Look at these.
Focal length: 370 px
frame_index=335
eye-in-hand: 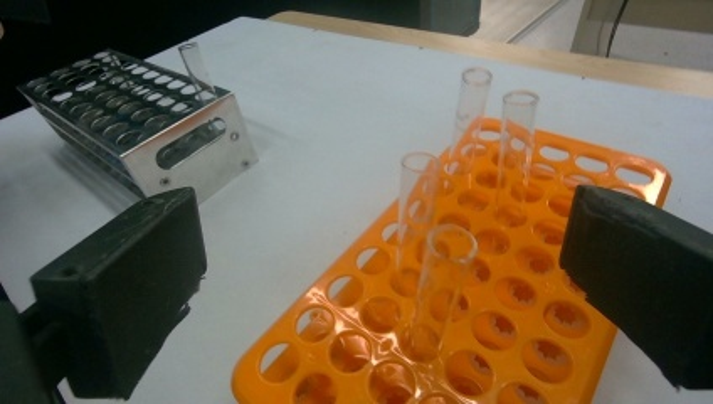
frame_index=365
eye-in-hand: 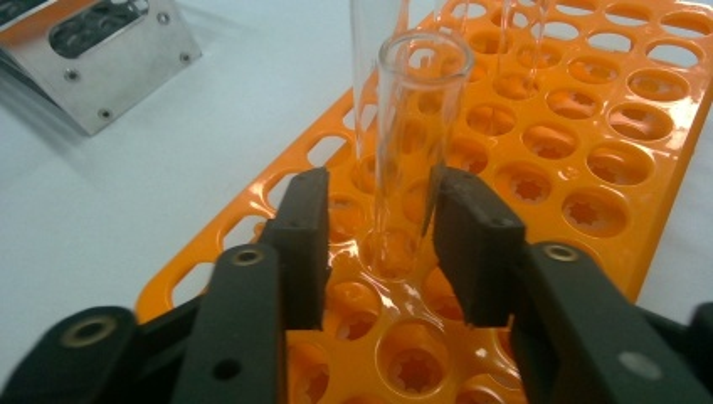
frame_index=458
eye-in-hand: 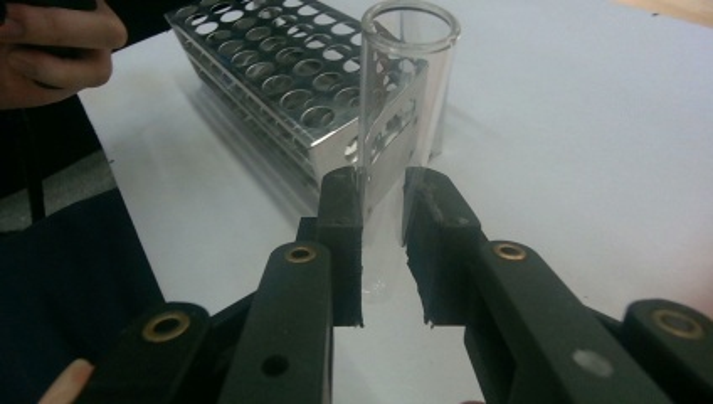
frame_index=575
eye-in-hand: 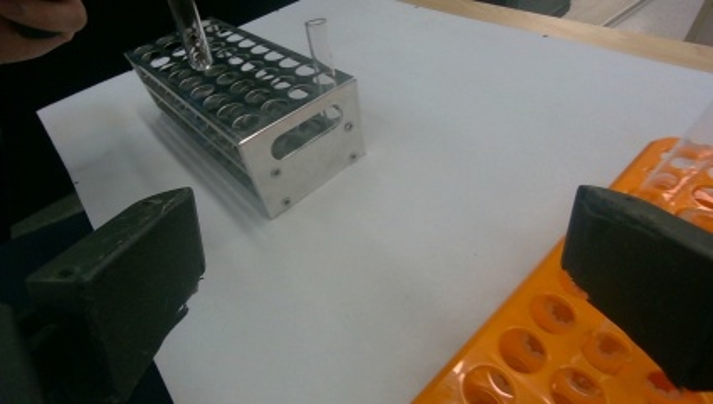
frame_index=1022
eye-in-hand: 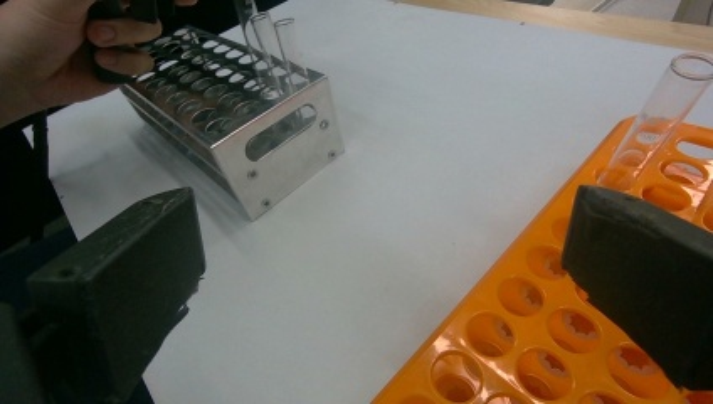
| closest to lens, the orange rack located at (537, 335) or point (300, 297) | orange rack located at (537, 335) |
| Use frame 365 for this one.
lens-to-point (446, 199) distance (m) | 0.087 |
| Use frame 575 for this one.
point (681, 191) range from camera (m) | 0.191 |
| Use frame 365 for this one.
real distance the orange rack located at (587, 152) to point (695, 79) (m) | 0.057 |
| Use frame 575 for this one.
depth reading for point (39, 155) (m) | 1.114 |
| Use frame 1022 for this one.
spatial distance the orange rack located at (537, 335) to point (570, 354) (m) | 0.012 |
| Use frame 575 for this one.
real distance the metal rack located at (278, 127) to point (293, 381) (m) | 0.156 |
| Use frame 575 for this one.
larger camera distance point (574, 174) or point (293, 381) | point (574, 174) |
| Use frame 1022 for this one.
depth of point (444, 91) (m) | 0.360 |
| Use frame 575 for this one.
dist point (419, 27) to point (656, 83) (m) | 0.276 |
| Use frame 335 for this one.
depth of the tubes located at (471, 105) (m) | 0.192 |
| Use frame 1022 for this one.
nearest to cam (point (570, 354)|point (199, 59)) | point (570, 354) |
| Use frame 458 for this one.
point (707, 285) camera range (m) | 0.191 |
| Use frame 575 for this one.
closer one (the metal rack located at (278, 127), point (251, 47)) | metal rack located at (278, 127) |
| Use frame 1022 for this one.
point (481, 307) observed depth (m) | 0.155 |
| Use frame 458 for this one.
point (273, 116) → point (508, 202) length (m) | 0.159 |
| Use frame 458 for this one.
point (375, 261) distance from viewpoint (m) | 0.098 |
